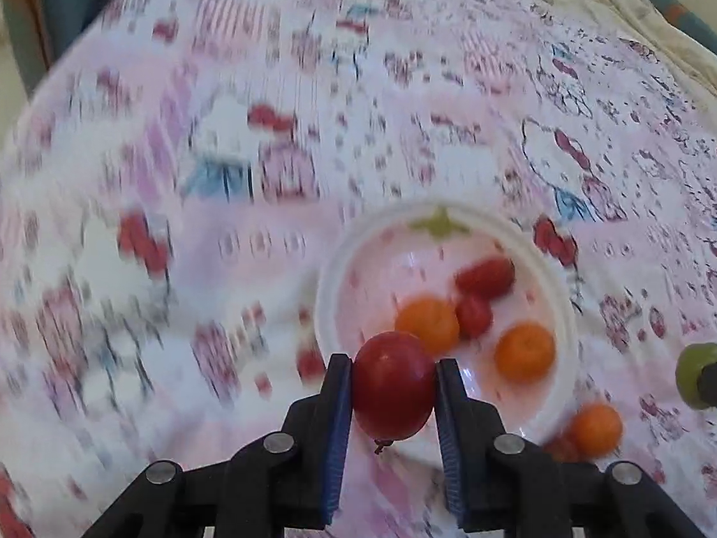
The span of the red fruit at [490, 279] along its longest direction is 4 centimetres.
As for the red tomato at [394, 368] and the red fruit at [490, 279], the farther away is the red fruit.
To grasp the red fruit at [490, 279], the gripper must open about 3 centimetres.
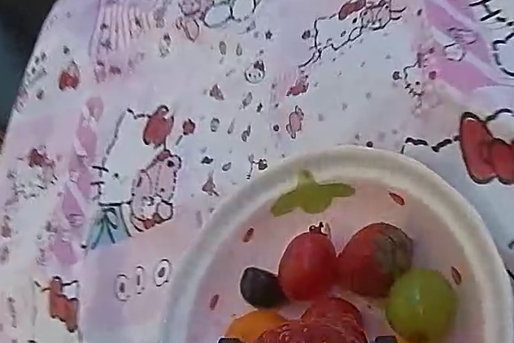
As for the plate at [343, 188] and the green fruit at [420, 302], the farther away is the plate.
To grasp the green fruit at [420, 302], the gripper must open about 3 centimetres.
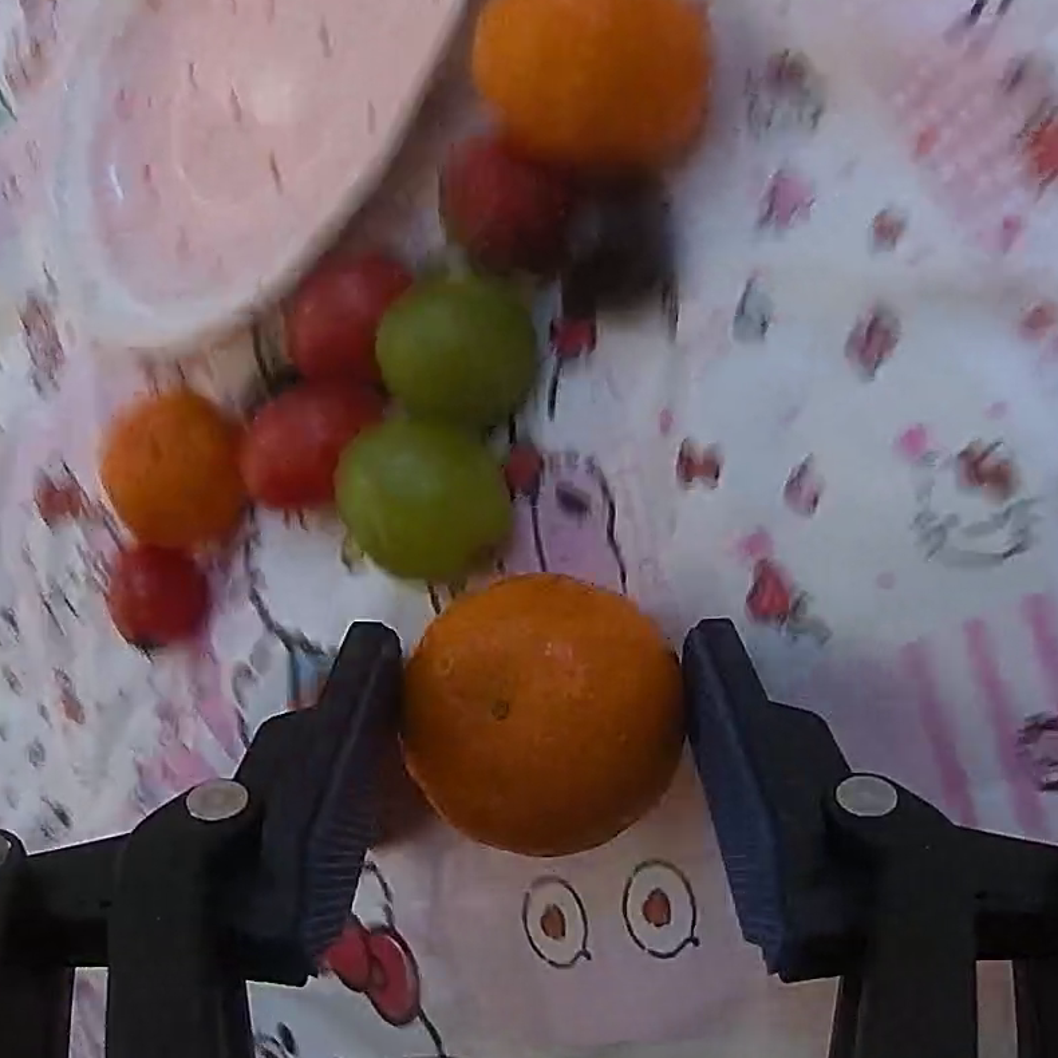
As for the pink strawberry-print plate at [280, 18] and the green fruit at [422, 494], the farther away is the pink strawberry-print plate.
